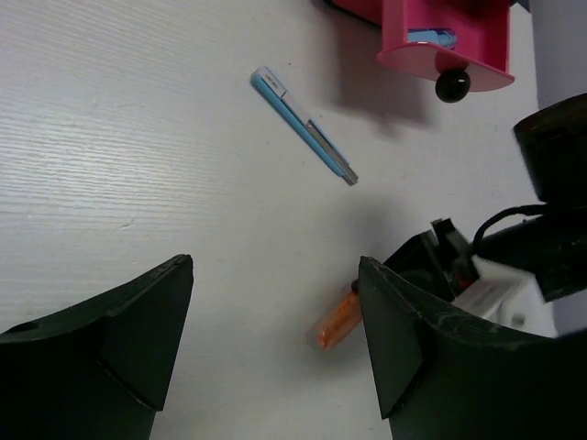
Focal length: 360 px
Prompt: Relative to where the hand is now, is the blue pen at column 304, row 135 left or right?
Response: Right

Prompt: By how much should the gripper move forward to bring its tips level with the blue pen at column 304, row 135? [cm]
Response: 18.9 centimeters

